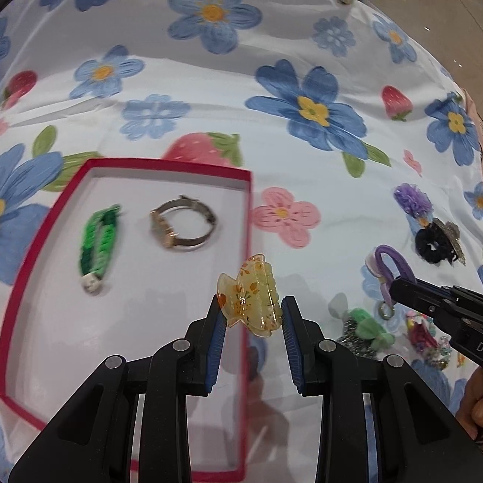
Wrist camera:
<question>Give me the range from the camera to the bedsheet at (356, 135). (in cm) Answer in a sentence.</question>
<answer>The z-distance from the camera to the bedsheet at (356, 135) is 42.7 cm.</answer>
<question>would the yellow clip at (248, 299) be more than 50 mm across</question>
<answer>nope</answer>
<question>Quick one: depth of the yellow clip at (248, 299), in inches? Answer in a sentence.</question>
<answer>The yellow clip at (248, 299) is at a depth of 4.4 in.</answer>
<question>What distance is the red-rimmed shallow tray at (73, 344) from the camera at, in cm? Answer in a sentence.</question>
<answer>The camera sees the red-rimmed shallow tray at (73, 344) at a depth of 13.0 cm.</answer>
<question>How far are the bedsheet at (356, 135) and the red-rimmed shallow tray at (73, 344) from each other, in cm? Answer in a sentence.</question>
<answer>The 3D distance between the bedsheet at (356, 135) and the red-rimmed shallow tray at (73, 344) comes to 57.4 cm.</answer>
